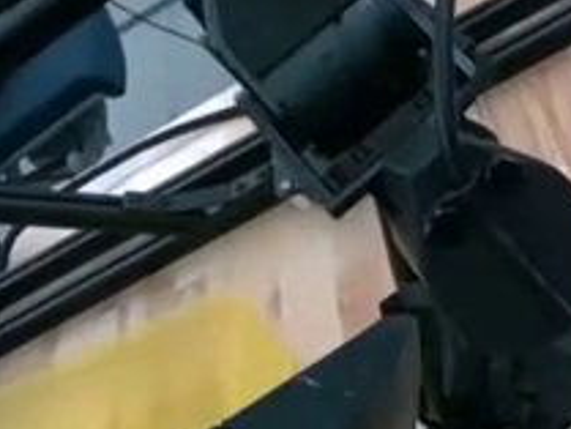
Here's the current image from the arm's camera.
**Question:** The point at (x=402, y=217) closer than 8 inches to the lens? True or false?
**Answer:** false

**Question:** From the camera's point of view, which is nearer: the point at (x=34, y=20) or the point at (x=31, y=342)?
**Answer:** the point at (x=31, y=342)

**Question:** Roughly how far is the point at (x=34, y=20) from the point at (x=99, y=293) in the actual scene? Report lengths in inches.
**Answer:** 17.0 inches

**Question:** Calculate the distance from the point at (x=402, y=217) to the point at (x=269, y=173). Report lengths in inches.
**Answer:** 15.8 inches

**Question:** Okay, the point at (x=36, y=416) versus the point at (x=39, y=310): which one's closer to the camera?
**Answer:** the point at (x=36, y=416)

